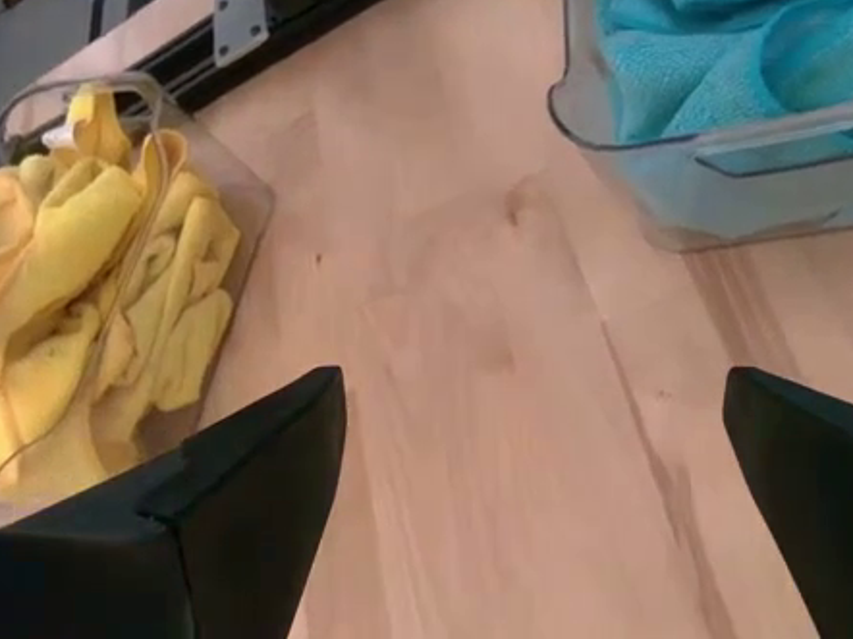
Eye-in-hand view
Q: how far ahead along the gripper direction is the turquoise towel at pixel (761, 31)
A: 11.7 cm.
Q: State the lateral offset of the turquoise towel with respect to the gripper tips.
A: Right by 7.8 cm.
Q: How far is the turquoise towel displaced vertically from the end effector's aim, in the end effector frame?
A: Up by 6.7 cm.
